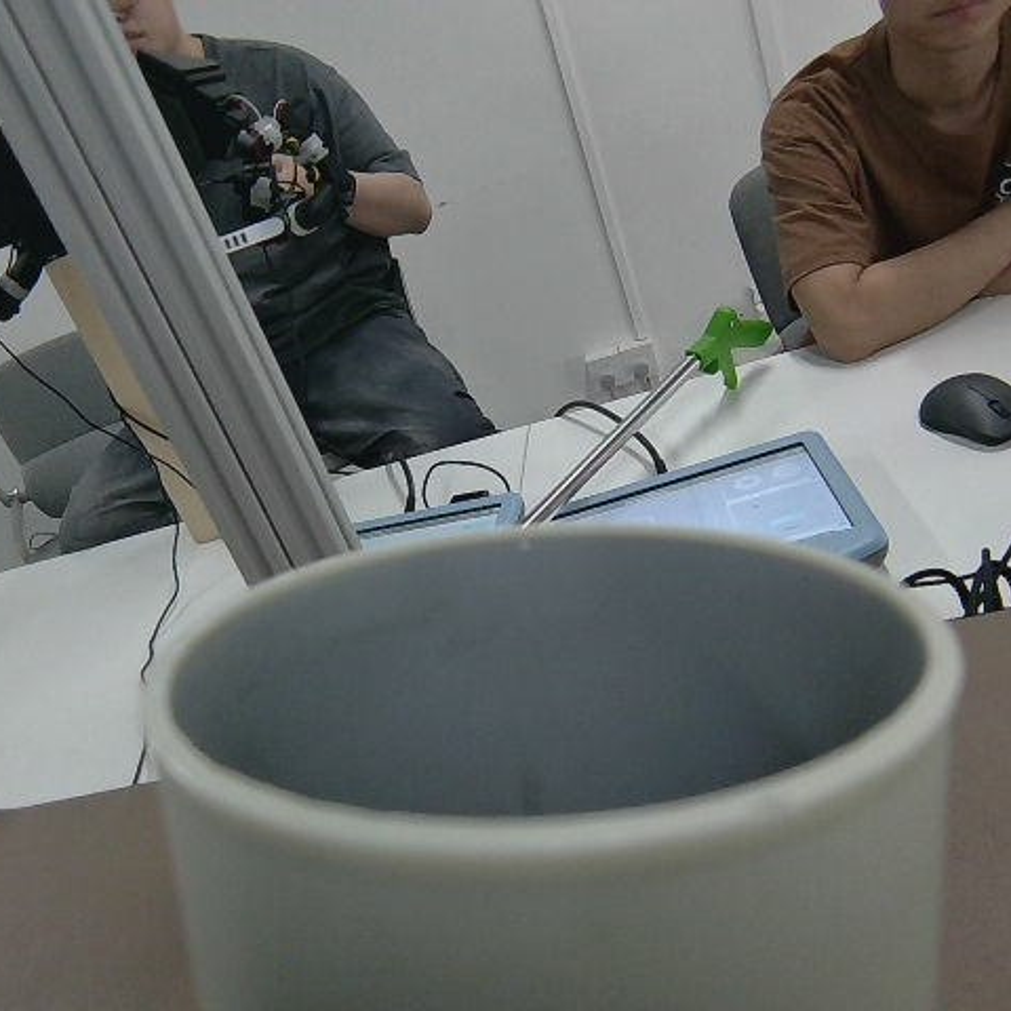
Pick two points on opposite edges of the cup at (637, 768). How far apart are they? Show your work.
Real span ≈ 7.8 cm
Edge pixels: (161, 768), (946, 768)
Apparent span = 946 − 161 = 785 px
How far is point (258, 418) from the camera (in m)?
0.491
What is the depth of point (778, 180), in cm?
116.4
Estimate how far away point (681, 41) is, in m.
2.123
